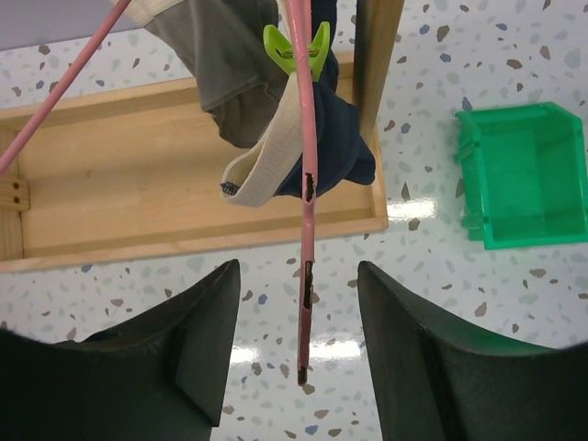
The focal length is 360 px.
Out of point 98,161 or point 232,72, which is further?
point 98,161

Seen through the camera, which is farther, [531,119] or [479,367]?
[531,119]

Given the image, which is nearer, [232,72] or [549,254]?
[232,72]

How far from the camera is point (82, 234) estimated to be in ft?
1.797

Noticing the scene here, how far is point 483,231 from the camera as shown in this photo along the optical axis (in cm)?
41.8

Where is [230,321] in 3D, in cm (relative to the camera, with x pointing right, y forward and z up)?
(-2.5, 12.9, -3.4)

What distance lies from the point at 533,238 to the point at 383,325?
389 millimetres

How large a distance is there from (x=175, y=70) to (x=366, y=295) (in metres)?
0.539

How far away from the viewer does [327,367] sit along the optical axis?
50.5 centimetres

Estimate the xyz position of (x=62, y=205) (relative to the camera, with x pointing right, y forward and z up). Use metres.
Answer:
(-0.371, 0.554, 0.032)

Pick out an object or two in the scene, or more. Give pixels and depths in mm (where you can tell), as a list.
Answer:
- grey underwear [220,64]: 300 mm
- pink hanger [308,156]
- navy underwear [338,138]
- green clip [318,58]: 153 mm

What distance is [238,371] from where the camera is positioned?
51.8 centimetres

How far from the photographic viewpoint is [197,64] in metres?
0.298

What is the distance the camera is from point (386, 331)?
101 mm

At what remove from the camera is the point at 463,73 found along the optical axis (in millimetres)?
504

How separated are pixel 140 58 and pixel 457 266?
0.567 metres

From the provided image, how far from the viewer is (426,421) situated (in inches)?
2.85

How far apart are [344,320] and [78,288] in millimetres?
408
